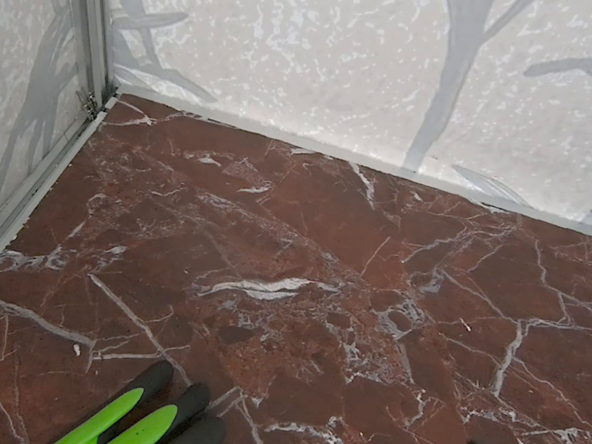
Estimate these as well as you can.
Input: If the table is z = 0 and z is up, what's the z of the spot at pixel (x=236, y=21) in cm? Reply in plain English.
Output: Its height is 9.6 cm.
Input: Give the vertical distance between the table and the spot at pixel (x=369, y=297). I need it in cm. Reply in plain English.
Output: Its height is 0.0 cm.
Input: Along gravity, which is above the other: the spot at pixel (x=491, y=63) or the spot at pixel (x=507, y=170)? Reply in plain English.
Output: The spot at pixel (x=491, y=63) is higher.
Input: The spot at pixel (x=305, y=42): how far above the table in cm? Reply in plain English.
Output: It's 9.3 cm up.
